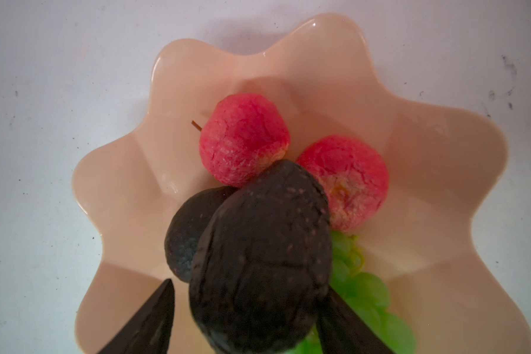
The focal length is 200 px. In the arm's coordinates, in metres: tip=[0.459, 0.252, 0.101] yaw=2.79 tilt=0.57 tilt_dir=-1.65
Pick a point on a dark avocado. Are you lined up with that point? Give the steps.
Dark avocado: at (262, 262)
Spot straight below the gripper: (239, 289)
Error right in the image ~ 0.012 m
Error up in the image ~ 0.019 m
Image right, in the arm's axes = (cos(yaw), sin(yaw)) = (cos(2.79), sin(2.79)) = (-0.939, 0.344)
Image up, in the arm's axes = (-sin(yaw), cos(yaw)) = (-0.344, -0.939)
Move = error right * image right + error up * image up = 0.012 * (-0.939, 0.344) + 0.019 * (-0.344, -0.939) = (-0.018, -0.014) m
Goal = tip + move = (0.459, 0.252) + (-0.018, -0.014) = (0.441, 0.238) m
Distance to move = sqrt((-0.018)**2 + (-0.014)**2) = 0.023 m
Lined up (within 0.02 m)? 0.023 >= 0.02, so no
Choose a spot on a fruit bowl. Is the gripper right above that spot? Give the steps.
Fruit bowl: at (443, 149)
Spot straight below the gripper: (239, 289)
Error right in the image ~ 0.109 m
Error up in the image ~ 0.065 m
Image right, in the arm's axes = (cos(yaw), sin(yaw)) = (cos(2.79), sin(2.79)) = (-0.939, 0.344)
Image up, in the arm's axes = (-sin(yaw), cos(yaw)) = (-0.344, -0.939)
Move = error right * image right + error up * image up = 0.109 * (-0.939, 0.344) + 0.065 * (-0.344, -0.939) = (-0.125, -0.024) m
Goal = tip + move = (0.459, 0.252) + (-0.125, -0.024) = (0.334, 0.228) m
Distance to move = sqrt((-0.125)**2 + (-0.024)**2) = 0.127 m
Lined up (within 0.02 m)? 0.127 >= 0.02, so no
